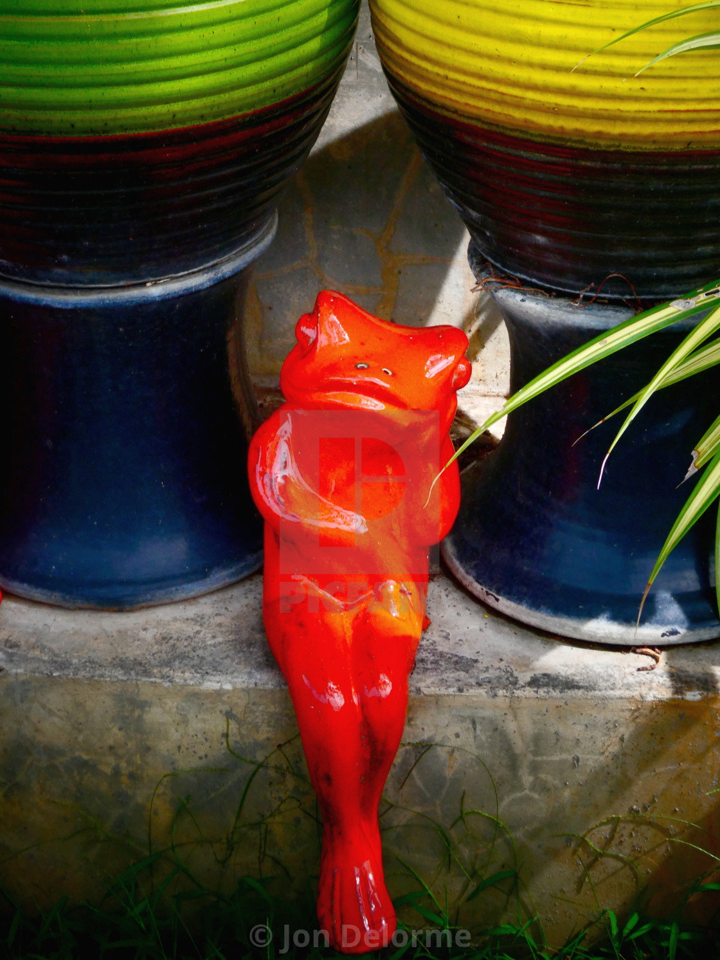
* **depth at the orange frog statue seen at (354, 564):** 83.0 cm
